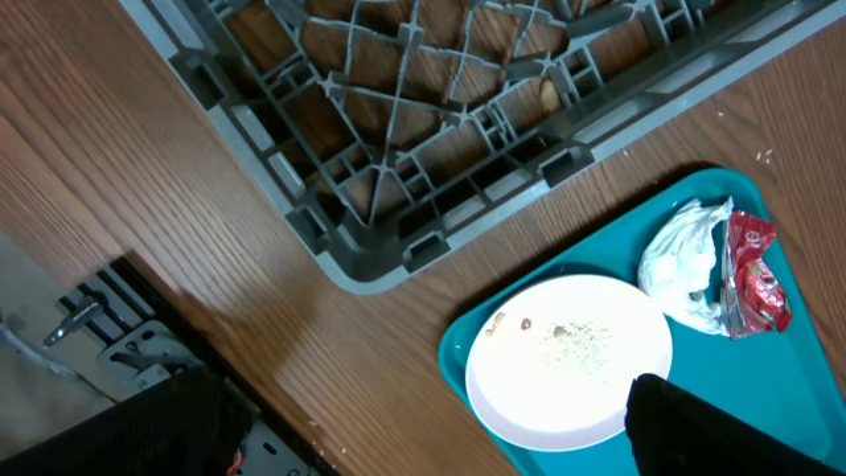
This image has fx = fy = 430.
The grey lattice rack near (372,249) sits twenty-one centimetres from the gripper's fingertips.
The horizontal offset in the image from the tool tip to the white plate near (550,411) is twelve centimetres right.
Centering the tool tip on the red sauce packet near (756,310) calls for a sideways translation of thirty centimetres right.
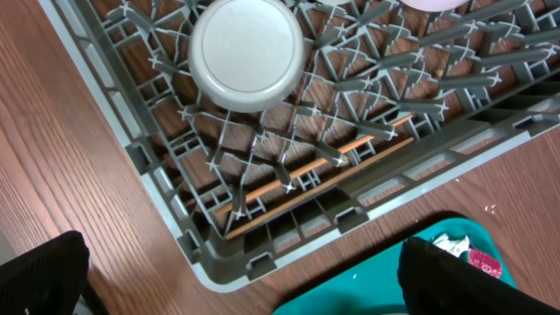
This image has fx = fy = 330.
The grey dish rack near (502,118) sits thirty-six centimetres from the gripper's fingertips.
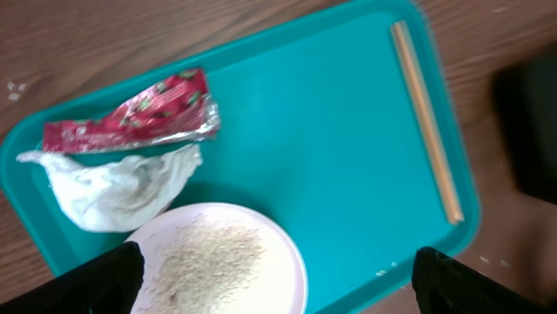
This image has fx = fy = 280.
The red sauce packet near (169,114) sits nineteen centimetres from the gripper's fingertips.
